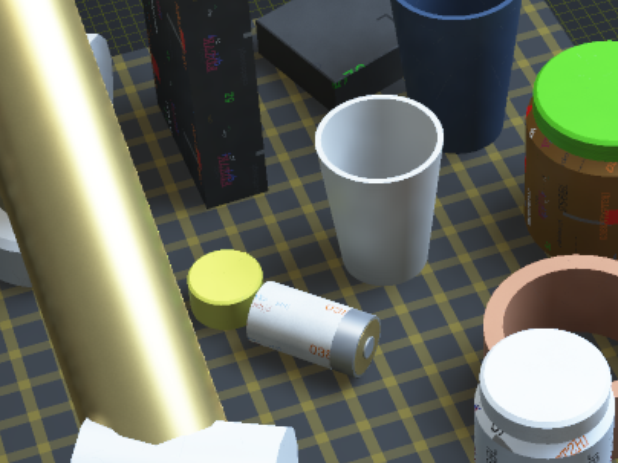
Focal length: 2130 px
What's the as-the-crow-flies distance from the cup seen at (381,210) to the jar seen at (543,450)?
A: 193 millimetres
B: 88 millimetres
=> A: 193 millimetres
Who is nearer to the camera, the jar seen at (543,450) or the cup seen at (381,210)?
A: the cup
B: the jar
=> B: the jar
What's the camera depth reading for the spot at pixel (300,242)?
A: 1158 millimetres
B: 2095 millimetres
=> A: 1158 millimetres
which of the spot at pixel (369,0) and the spot at pixel (595,178) does the camera see from farther away
A: the spot at pixel (595,178)
B: the spot at pixel (369,0)
=> B: the spot at pixel (369,0)
How far is the spot at pixel (187,38) from the spot at pixel (464,54)?
A: 75 millimetres
B: 151 millimetres
=> B: 151 millimetres
